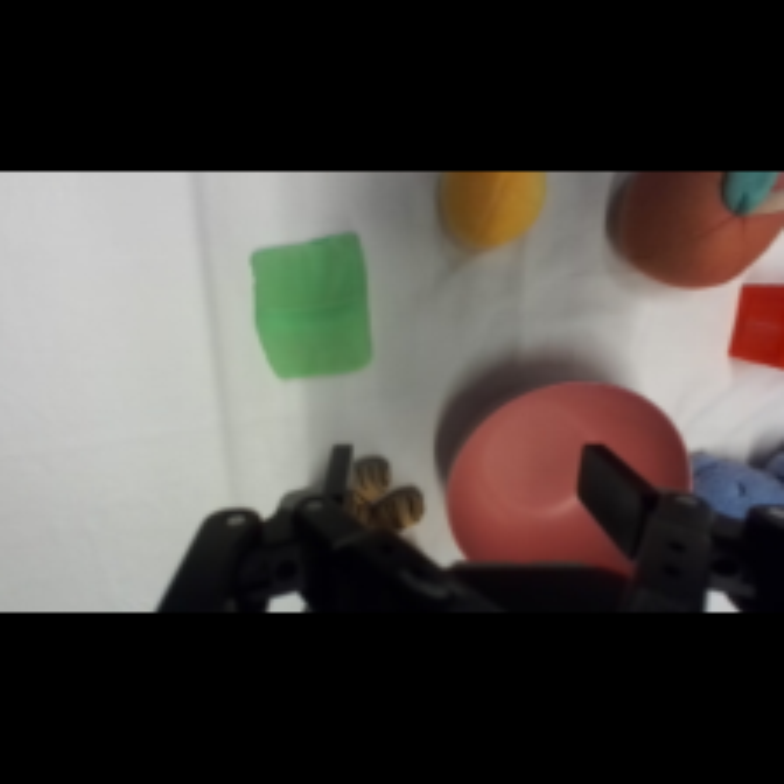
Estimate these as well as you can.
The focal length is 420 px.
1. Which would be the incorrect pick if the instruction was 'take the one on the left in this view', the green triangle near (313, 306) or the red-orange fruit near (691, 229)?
the red-orange fruit
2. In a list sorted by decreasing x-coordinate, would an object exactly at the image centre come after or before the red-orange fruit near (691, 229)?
after
